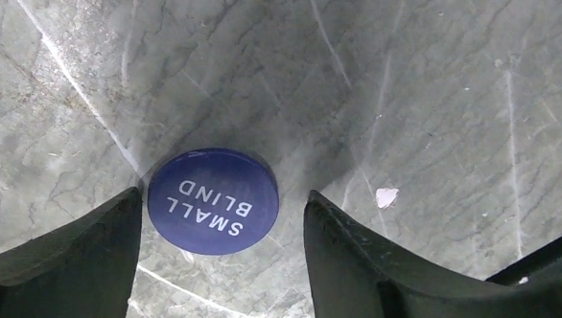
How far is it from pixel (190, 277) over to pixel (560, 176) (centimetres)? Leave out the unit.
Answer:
15.0
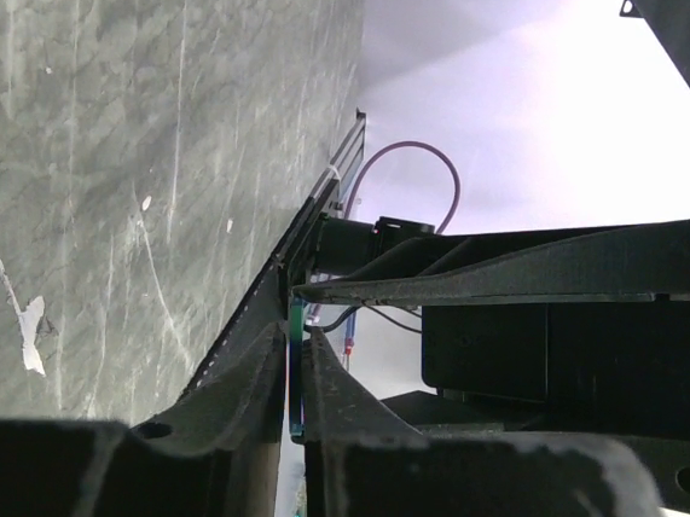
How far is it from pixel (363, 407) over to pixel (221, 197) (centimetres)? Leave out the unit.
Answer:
25.9
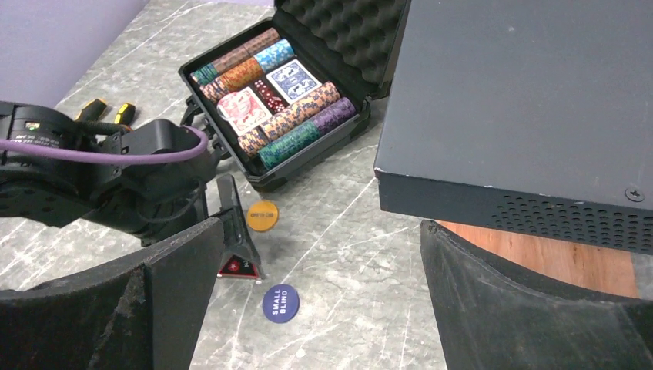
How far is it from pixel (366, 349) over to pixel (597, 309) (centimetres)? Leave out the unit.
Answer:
38.7
